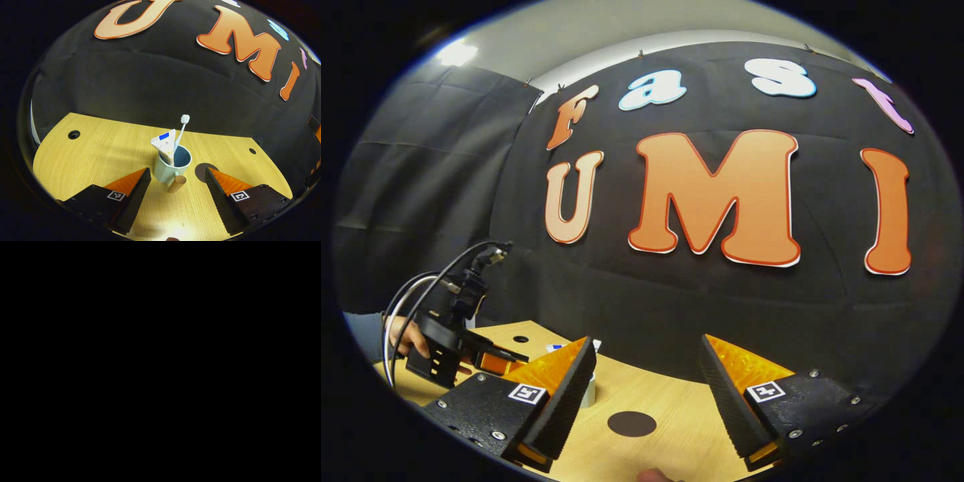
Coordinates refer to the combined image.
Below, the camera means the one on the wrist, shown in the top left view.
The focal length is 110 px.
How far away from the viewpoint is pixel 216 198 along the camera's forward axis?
0.237 ft

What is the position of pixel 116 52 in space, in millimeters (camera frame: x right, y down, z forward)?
(-151, -246, 258)

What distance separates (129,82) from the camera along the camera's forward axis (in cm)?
33.3

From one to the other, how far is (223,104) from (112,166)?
0.494m

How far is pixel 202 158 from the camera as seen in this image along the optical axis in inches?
15.24

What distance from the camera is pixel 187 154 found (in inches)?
9.77

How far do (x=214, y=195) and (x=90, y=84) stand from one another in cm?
48.2

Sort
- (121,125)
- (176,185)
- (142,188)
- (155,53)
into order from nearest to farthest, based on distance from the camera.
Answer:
1. (142,188)
2. (176,185)
3. (155,53)
4. (121,125)

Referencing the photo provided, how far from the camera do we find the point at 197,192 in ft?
0.803

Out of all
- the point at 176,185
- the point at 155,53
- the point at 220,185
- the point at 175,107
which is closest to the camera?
the point at 220,185

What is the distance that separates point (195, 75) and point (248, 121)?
0.434 metres

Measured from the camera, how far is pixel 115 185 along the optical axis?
8.9cm

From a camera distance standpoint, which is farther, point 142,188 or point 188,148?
point 188,148

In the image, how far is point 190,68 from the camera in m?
0.298

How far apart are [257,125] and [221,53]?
1.791 feet

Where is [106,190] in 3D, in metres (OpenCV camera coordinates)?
(-0.056, 0.073, 0.071)

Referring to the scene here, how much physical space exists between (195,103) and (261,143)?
2.428 ft

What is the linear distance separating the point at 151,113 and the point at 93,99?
25.4 centimetres

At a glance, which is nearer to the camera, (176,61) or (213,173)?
(213,173)

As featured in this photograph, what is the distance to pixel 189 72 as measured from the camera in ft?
1.012

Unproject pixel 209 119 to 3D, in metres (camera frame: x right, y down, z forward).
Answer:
(0.217, -0.005, 0.441)

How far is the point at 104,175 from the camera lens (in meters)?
0.256

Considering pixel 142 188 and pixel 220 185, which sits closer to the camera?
pixel 220 185
